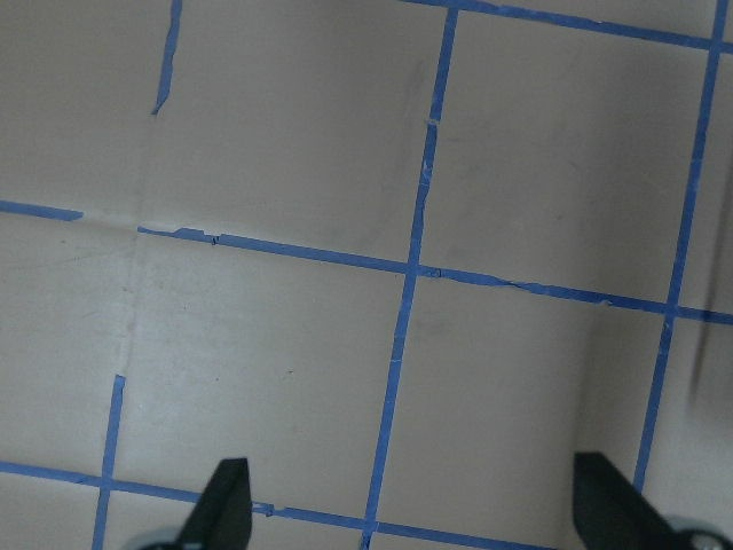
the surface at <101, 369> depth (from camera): 482 mm.
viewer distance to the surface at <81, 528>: 488 mm.
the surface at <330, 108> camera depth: 472 mm.
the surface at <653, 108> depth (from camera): 471 mm.
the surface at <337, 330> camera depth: 480 mm.
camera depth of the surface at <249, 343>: 481 mm.
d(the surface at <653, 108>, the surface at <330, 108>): 288 mm.
